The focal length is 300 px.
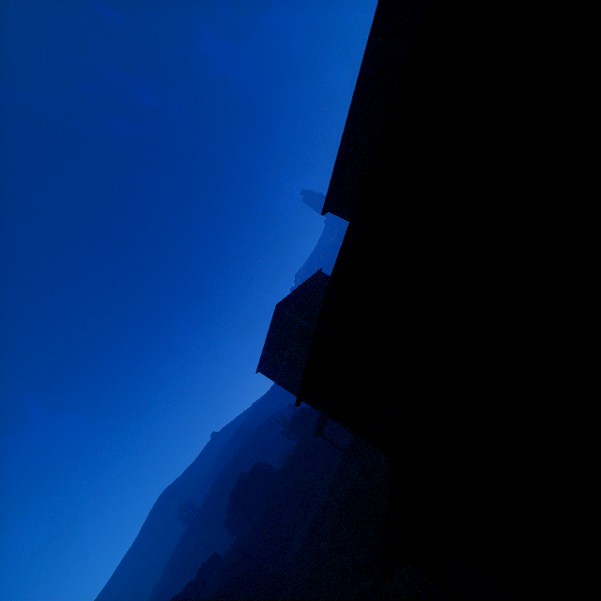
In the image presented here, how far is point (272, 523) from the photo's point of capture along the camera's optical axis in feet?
117

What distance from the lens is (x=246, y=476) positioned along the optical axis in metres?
49.3

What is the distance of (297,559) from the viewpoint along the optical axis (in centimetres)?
2528

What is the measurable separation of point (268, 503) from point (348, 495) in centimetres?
2430

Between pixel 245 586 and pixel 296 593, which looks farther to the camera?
pixel 245 586

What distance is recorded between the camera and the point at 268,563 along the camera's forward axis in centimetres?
3081

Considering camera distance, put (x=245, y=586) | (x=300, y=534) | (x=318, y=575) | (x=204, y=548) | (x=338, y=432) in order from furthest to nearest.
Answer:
(x=204, y=548)
(x=338, y=432)
(x=300, y=534)
(x=245, y=586)
(x=318, y=575)

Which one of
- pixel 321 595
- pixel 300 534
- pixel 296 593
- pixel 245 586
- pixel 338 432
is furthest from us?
pixel 338 432

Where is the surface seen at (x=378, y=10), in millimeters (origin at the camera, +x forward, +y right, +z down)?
(9531, 2487, -9189)

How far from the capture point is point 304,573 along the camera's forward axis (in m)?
20.6

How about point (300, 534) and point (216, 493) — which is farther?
point (216, 493)

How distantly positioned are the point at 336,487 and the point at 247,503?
97.0 ft

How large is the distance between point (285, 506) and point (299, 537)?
4.94 meters

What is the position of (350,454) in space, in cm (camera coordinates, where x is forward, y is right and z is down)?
(2419, 404, 1243)

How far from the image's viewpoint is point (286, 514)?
1389 inches

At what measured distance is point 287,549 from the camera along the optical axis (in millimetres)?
31422

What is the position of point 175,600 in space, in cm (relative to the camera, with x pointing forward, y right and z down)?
(3325, -1387, 3320)

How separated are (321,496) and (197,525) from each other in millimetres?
48800

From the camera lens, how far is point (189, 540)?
64812 millimetres

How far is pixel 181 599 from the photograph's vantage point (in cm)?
3306

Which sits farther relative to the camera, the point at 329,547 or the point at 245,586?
the point at 245,586

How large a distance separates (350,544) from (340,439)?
78.4 ft

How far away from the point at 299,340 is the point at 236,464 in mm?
59426
